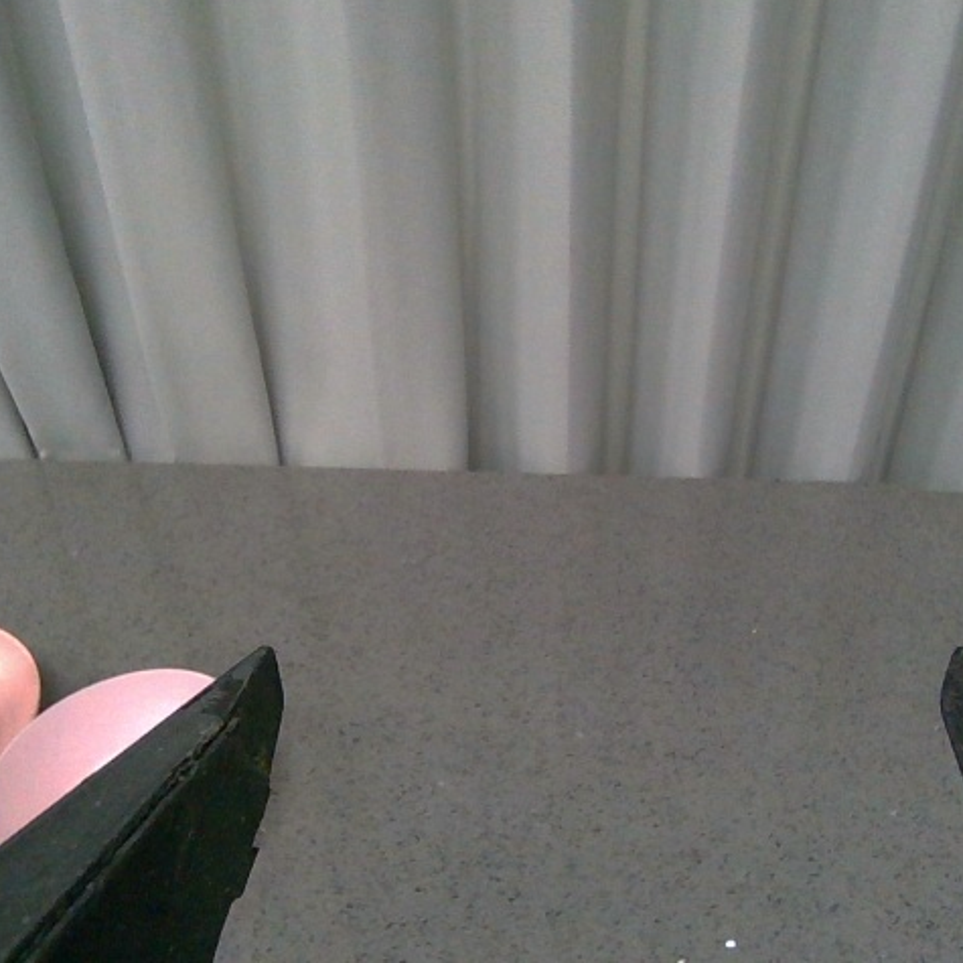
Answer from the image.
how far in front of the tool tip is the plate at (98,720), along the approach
About 9.3in along the axis.
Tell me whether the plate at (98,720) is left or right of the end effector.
That's left.
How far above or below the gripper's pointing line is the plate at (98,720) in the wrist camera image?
Jog 10.2in down.
